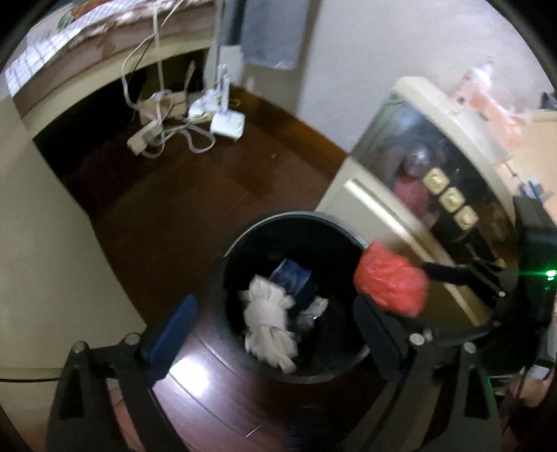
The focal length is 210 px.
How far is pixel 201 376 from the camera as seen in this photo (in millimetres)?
387

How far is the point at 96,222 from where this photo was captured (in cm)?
48.6

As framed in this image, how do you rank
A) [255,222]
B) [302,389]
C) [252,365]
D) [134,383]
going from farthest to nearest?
[302,389] → [255,222] → [252,365] → [134,383]

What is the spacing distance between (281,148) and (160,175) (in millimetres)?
438

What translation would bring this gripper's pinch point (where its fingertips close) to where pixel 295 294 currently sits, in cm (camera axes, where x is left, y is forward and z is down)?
(-4.2, 25.1, 6.9)

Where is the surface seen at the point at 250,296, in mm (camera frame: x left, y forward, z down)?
(37, 363, 103)

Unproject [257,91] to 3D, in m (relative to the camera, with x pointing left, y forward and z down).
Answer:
(0.058, 0.712, -0.596)

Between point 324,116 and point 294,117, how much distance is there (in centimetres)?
13.5

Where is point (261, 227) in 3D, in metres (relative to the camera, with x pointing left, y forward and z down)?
(0.015, 0.303, -0.015)

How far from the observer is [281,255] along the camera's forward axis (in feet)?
1.391

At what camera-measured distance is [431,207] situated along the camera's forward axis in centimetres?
23.0

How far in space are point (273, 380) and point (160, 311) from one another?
0.310 meters

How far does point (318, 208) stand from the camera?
1.282ft

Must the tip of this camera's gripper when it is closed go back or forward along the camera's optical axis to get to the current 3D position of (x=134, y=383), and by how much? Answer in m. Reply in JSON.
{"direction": "back", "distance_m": 0.085}

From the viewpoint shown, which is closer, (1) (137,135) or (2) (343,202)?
(2) (343,202)

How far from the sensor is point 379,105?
1.497ft

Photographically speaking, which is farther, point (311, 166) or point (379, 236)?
point (311, 166)

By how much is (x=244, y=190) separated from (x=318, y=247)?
33.2cm

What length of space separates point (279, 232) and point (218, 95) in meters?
0.786

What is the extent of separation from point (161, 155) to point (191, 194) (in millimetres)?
220

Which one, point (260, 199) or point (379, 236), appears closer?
point (379, 236)

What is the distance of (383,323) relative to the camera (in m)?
0.079

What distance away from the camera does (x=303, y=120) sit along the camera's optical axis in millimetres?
681

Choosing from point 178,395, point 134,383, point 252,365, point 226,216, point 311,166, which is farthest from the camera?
point 311,166

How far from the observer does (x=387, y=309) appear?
0.469 ft

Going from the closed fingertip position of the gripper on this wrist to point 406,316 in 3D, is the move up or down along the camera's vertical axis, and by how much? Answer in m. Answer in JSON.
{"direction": "down", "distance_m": 0.025}

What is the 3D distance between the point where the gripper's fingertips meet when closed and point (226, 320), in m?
0.138
